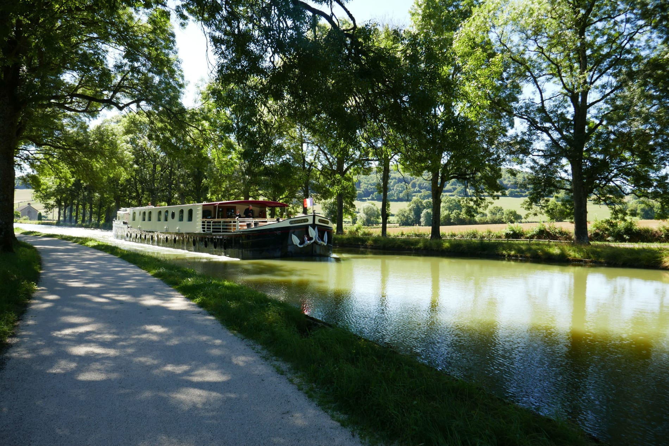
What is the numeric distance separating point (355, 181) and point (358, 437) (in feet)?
70.3

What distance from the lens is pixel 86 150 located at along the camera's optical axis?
56.4 feet

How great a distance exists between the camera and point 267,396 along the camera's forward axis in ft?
11.1

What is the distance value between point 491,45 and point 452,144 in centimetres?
1876

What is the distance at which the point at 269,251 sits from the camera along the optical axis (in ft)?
65.9

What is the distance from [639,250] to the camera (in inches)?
678

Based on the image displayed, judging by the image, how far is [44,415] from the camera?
2.95 meters

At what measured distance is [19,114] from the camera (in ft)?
39.0

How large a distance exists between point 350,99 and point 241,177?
3087 centimetres

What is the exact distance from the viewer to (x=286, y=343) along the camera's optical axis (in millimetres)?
4703

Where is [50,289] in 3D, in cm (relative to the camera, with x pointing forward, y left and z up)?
(785, 587, -137)

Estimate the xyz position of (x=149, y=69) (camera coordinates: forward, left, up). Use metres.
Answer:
(12.62, 6.17, 5.11)

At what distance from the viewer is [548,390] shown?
468 centimetres

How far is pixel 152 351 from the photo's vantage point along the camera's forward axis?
14.6ft

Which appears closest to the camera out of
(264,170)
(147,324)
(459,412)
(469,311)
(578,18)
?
(459,412)

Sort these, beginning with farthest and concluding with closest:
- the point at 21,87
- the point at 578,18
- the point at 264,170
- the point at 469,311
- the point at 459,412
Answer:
the point at 578,18 > the point at 21,87 > the point at 469,311 > the point at 264,170 > the point at 459,412

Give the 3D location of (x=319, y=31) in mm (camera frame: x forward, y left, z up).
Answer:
(6281, 248, 3165)

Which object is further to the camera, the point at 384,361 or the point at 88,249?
the point at 88,249

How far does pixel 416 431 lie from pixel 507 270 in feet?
50.2

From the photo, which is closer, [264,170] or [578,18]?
[264,170]

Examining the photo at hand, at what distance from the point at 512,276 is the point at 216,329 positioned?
40.6 feet

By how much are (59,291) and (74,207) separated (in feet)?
276

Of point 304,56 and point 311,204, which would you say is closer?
point 304,56
